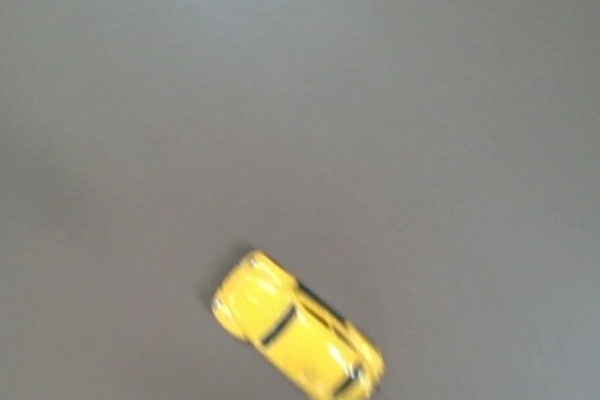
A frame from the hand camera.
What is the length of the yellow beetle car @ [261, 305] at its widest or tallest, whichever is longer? Roughly 10.5 centimeters.
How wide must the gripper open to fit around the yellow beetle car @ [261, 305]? Roughly 4.6 centimeters.
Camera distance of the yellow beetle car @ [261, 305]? Roughly 33.7 centimeters.
